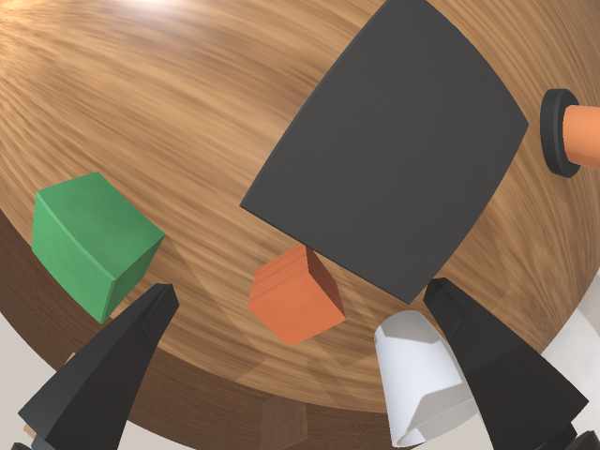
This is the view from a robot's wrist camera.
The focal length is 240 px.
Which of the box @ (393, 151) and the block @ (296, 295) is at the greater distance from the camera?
the block
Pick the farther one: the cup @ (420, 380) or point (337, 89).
the cup @ (420, 380)
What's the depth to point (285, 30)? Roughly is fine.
10 cm
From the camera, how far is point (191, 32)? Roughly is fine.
10 cm
